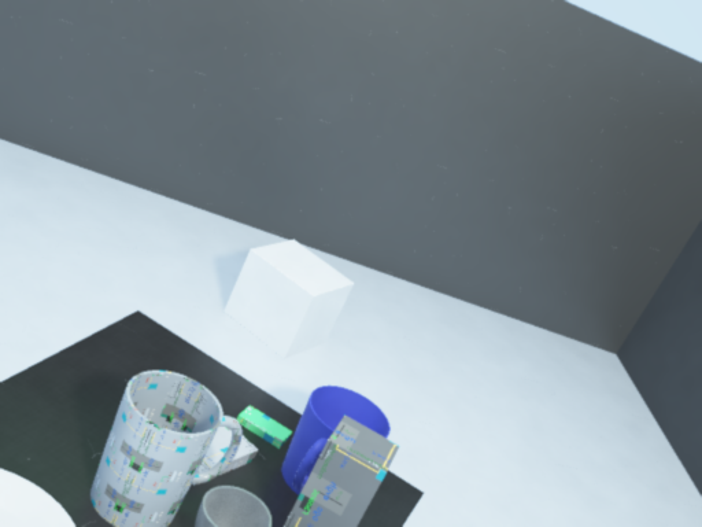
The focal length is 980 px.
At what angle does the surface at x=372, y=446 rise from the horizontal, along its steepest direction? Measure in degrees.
around 0 deg
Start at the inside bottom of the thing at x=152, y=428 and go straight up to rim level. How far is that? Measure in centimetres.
around 12 centimeters
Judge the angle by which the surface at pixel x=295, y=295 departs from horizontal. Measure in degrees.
around 90 deg
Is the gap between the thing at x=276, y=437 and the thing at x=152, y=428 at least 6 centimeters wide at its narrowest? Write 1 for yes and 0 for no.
1
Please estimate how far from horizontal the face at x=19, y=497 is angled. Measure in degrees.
around 27 deg
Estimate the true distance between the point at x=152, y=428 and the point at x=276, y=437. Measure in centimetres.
around 27 centimeters
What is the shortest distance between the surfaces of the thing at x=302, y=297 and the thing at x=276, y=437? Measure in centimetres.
around 15 centimeters
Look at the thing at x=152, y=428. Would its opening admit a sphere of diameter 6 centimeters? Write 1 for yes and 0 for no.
1
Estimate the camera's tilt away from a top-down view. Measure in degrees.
around 67 deg
